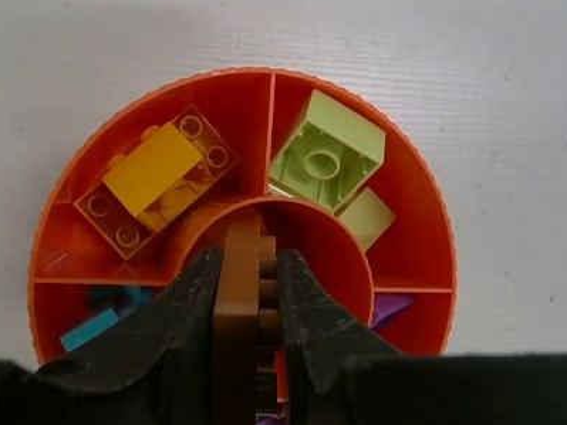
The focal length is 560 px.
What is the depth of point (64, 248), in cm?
19.7
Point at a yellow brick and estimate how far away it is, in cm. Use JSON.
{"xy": [166, 155], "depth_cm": 19.3}
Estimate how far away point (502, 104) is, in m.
0.316
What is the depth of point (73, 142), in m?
0.263
